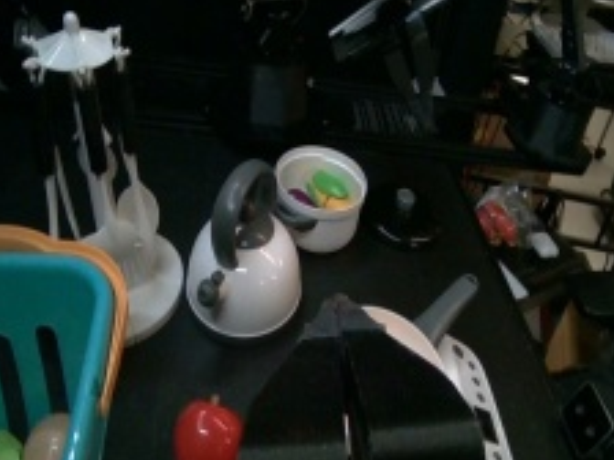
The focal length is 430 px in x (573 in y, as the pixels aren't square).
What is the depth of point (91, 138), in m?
0.333
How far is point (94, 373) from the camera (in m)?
0.225
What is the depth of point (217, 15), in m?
0.768
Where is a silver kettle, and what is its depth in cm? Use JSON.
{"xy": [245, 253], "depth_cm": 40.2}
